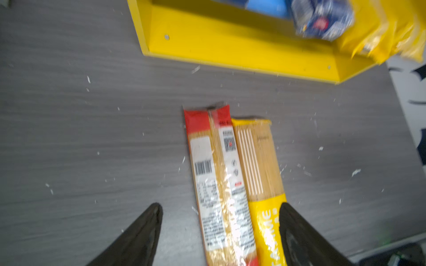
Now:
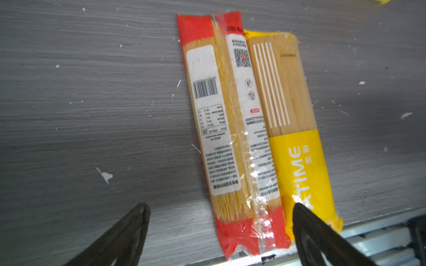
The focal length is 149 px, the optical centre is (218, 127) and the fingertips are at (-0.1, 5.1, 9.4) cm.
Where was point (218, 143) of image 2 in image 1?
[211, 210]
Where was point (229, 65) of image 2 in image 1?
[220, 151]
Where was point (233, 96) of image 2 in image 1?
[222, 174]
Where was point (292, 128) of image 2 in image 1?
[265, 195]
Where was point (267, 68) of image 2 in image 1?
[247, 149]
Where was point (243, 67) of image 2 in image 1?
[230, 151]
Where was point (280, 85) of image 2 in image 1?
[256, 162]
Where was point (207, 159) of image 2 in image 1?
[203, 222]
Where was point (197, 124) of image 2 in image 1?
[197, 194]
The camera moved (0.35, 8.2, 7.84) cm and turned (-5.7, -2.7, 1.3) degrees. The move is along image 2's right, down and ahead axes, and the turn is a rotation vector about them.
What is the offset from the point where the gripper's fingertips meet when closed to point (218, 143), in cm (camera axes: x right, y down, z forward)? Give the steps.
In image 1: (211, 210)
Lens distortion: small, but non-square pixels can throw off triangulation
Depth ≈ 16.9 cm
Right of the camera = (x - centre x) × depth / focal length = (218 - 218) × 16.9 / 149 = 0.0 cm
Down from the camera = (y - centre y) × depth / focal length = (143 - 127) × 16.9 / 149 = 1.8 cm
From the fingertips = (right, down, depth) - fingertips = (0.0, 1.8, 16.9) - (-0.1, 5.1, 9.4) = (0.1, -3.3, 7.5) cm
Between the fingers? no
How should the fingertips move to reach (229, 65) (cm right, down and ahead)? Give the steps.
In image 1: (220, 151)
Lens distortion: small, but non-square pixels can throw off triangulation
Depth ≈ 18.0 cm
Right of the camera ≈ 1.3 cm
Down from the camera ≈ -6.9 cm
From the fingertips = (right, down, depth) - fingertips = (1.3, -6.9, 18.0) - (-0.1, 5.1, 9.4) = (1.4, -12.0, 8.6) cm
Between the fingers? no
